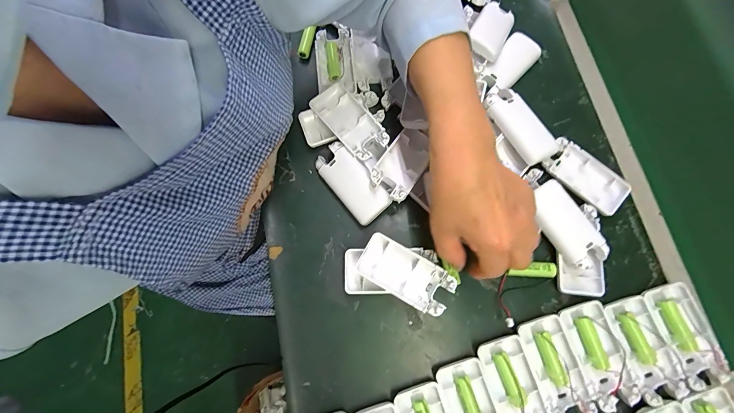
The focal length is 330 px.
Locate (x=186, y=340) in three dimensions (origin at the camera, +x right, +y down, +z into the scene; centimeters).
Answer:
(-55.3, 41.0, 100.4)

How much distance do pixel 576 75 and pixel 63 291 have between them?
546mm

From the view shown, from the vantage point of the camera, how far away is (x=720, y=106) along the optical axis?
0.420 metres

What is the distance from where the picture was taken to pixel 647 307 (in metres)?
0.331

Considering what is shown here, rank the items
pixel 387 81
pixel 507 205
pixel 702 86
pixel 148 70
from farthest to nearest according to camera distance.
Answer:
pixel 702 86 > pixel 387 81 > pixel 507 205 > pixel 148 70

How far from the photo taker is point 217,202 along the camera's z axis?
0.279 meters

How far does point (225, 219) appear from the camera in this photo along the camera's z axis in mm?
298

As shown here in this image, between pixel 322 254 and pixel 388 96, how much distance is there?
198 millimetres

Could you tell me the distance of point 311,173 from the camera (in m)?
0.378

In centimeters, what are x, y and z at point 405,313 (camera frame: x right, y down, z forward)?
(4.0, 11.2, 34.3)

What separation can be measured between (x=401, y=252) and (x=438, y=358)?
0.113 metres

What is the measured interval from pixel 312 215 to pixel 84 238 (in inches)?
7.84

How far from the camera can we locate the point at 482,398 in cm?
31.4

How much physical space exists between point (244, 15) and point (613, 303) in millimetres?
423

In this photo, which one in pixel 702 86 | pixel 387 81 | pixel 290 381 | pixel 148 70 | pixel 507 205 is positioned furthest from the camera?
pixel 702 86

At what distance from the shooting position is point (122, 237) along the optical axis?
225mm

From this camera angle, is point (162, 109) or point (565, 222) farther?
point (565, 222)

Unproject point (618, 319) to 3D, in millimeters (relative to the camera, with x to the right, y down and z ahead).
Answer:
(256, 115, 333)

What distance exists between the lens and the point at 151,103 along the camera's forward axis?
183 millimetres

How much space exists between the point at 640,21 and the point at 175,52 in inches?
24.33

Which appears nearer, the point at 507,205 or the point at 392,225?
the point at 507,205

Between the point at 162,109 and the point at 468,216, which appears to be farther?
the point at 468,216

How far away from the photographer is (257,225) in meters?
0.385
